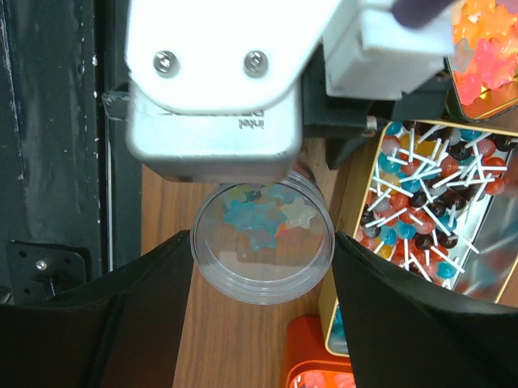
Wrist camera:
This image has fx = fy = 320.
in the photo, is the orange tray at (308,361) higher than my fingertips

No.

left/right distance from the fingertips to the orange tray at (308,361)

0.036 meters to the right.

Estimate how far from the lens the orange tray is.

The orange tray sits about 0.252 meters away.

